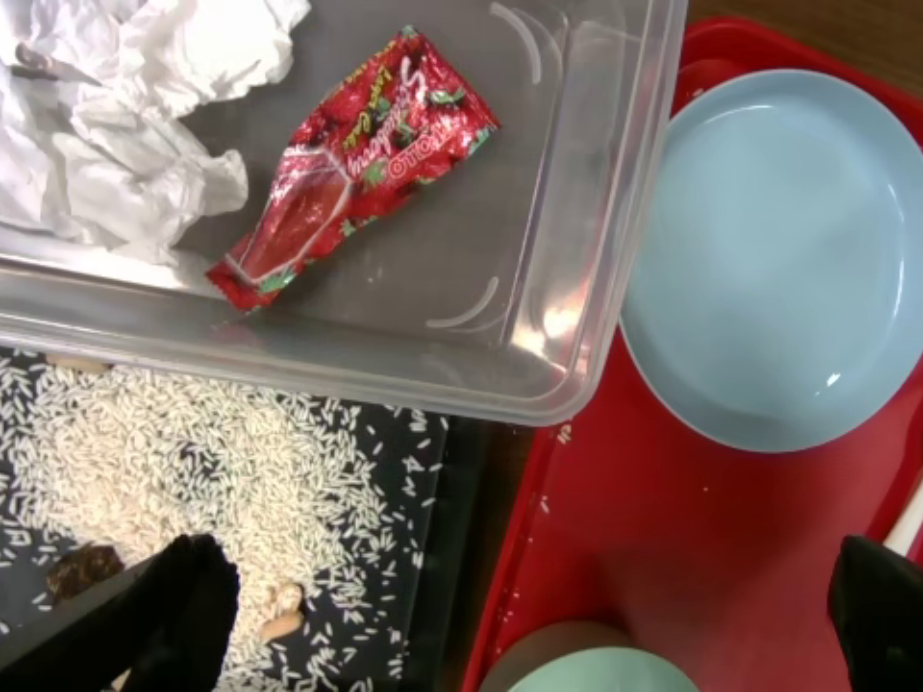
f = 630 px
- true width of the red snack wrapper: 5 centimeters
- depth at the red snack wrapper: 26 centimeters
- the red snack wrapper longest visible dimension: 13 centimeters
